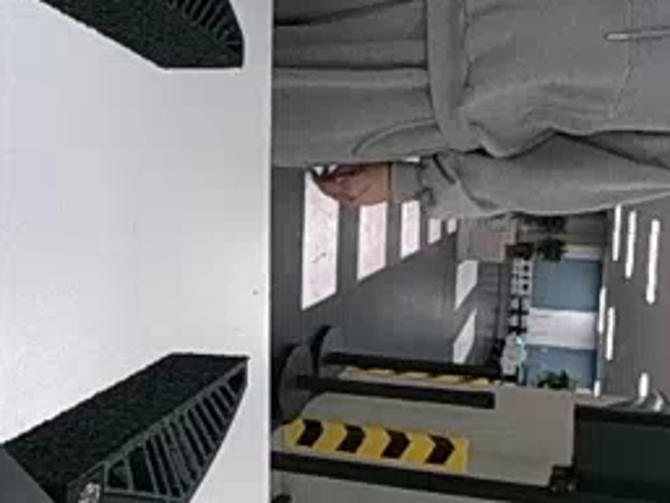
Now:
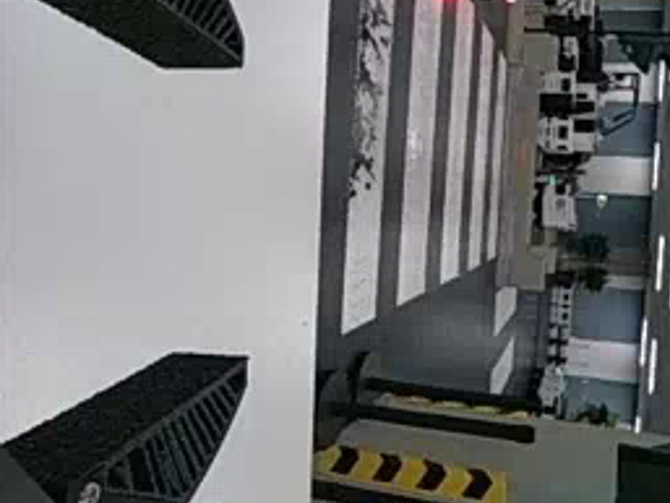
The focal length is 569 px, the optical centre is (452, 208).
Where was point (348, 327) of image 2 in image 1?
[307, 302]
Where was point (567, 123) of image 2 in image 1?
hidden
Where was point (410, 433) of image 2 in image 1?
[373, 404]
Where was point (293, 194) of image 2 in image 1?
[240, 162]
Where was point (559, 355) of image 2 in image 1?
[520, 325]
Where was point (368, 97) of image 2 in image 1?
hidden
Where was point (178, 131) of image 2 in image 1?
[114, 96]
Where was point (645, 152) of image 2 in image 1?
hidden
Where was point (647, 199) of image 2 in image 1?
hidden
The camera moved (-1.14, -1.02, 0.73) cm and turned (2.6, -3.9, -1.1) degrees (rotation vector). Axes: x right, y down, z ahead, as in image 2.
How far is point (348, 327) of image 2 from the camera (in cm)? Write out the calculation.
Match in image 1: (307, 302)
Lens distortion: small
With the camera's turn undone = (307, 302) rotated by (-2.6, 3.9, 1.1) degrees = (345, 325)
Disparity in x = 345 - 348 = -3 px, too small to triangulate
Estimated depth ≈ 262.0 cm
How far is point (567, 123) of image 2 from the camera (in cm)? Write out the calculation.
Match in image 1: hidden, so can't triangulate
Estimated depth ≈ 915.4 cm
